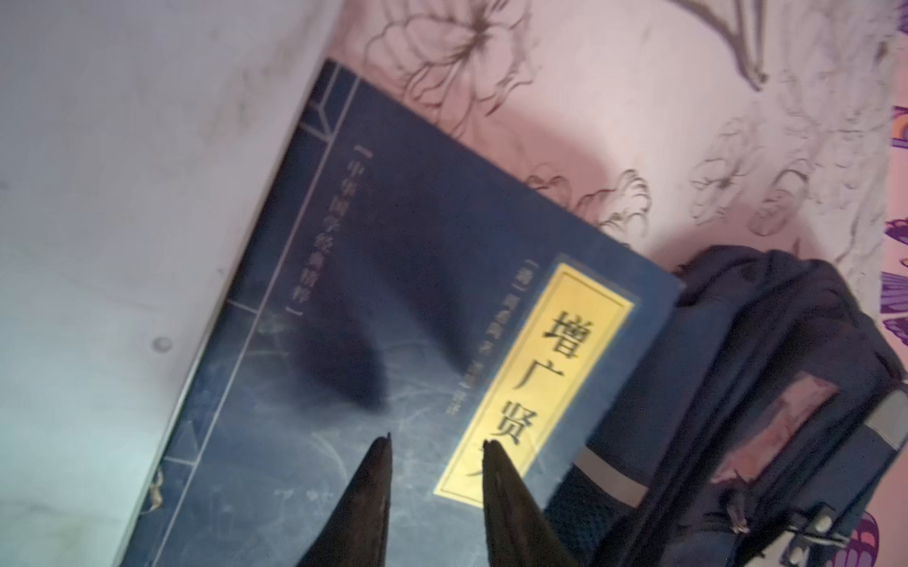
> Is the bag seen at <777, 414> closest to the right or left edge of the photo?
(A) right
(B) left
(A)
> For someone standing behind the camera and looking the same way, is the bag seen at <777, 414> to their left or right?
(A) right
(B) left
(A)
